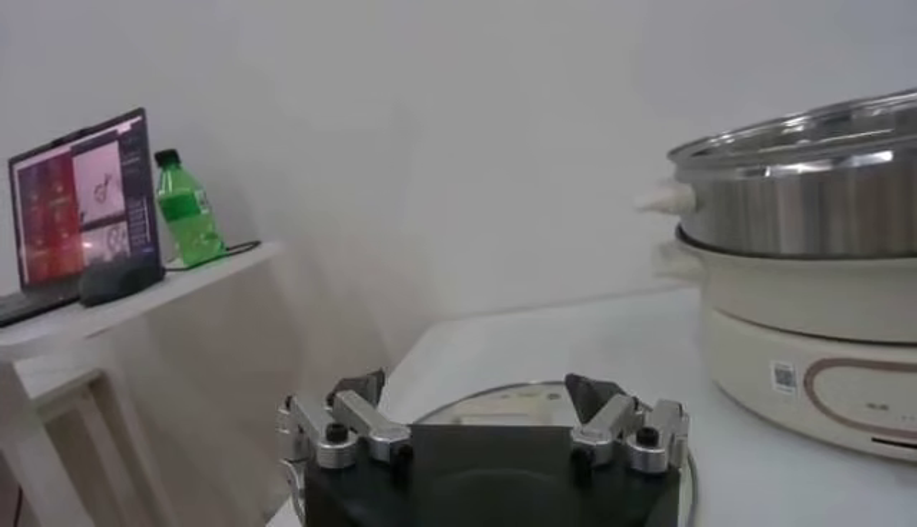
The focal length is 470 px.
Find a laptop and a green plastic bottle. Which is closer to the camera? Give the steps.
Laptop: pixel (80, 179), depth ≈ 81.3 cm
Green plastic bottle: pixel (186, 209), depth ≈ 67.0 cm
Comparison: 67.0 < 81.3
Closer: green plastic bottle
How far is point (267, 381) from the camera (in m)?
1.03
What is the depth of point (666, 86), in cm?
62.8
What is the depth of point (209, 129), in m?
0.89
